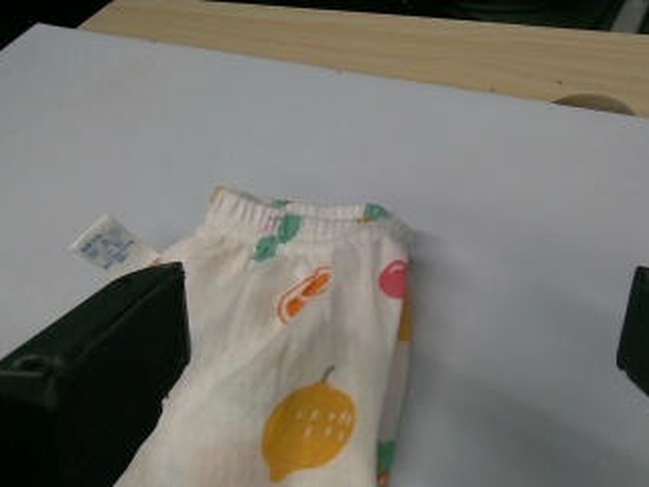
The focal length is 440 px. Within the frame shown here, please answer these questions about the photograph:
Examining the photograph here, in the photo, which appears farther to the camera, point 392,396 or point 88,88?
point 88,88

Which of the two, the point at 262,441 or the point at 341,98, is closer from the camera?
the point at 262,441

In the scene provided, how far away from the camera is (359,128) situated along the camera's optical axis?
24.6 cm

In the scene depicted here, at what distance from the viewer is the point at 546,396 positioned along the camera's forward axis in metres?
0.140

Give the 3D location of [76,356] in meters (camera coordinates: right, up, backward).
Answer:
(-0.032, -0.014, -0.059)

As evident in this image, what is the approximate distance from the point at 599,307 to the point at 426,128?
12.4 centimetres

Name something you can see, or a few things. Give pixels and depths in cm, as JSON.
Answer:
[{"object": "ribbed waistband", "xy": [299, 214], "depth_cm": 19.9}, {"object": "white label", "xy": [112, 246], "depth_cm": 19.4}]

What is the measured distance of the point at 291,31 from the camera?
37.9 cm

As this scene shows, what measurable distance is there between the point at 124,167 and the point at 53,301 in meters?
0.099

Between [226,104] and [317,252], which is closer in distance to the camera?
[317,252]

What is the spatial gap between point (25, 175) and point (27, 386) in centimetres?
33.2

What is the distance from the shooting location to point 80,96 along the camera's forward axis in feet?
1.227

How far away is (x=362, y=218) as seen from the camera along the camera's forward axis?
0.193 meters

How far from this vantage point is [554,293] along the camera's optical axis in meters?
0.159

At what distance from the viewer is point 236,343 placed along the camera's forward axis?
178 millimetres

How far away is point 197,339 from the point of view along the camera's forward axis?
18.0 cm

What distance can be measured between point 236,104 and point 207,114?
0.80 inches

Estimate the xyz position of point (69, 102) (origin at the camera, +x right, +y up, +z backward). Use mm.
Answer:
(-206, 115, -373)
